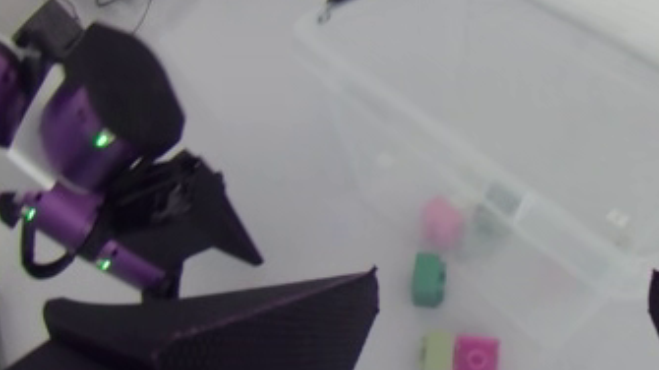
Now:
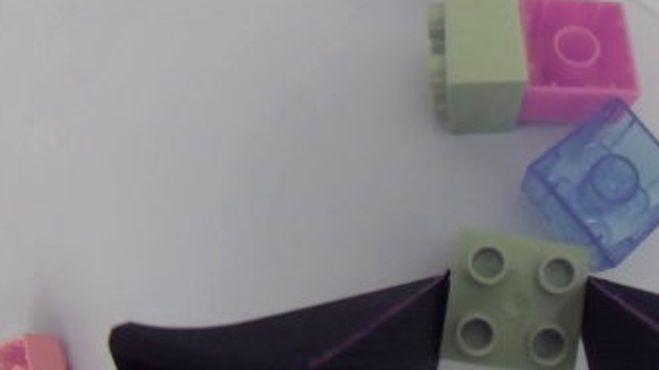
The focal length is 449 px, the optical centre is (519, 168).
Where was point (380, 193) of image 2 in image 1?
out of view
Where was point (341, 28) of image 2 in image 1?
[383, 328]
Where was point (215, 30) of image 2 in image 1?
hidden
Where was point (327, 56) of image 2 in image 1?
[377, 340]
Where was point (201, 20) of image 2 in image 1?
hidden
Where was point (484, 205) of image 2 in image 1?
out of view
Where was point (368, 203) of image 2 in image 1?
out of view
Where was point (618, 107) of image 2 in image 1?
out of view
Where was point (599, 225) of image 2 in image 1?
out of view
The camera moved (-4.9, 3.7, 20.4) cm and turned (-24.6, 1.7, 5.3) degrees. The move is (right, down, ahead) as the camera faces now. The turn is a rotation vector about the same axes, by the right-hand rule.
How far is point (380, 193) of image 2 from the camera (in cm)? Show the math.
In image 1: out of view, so can't triangulate
Depth by eye ≈ 12.2 cm
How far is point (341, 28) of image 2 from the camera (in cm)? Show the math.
In image 1: (383, 328)
Lens distortion: too large to triangulate
Depth by eye ≈ 13.7 cm
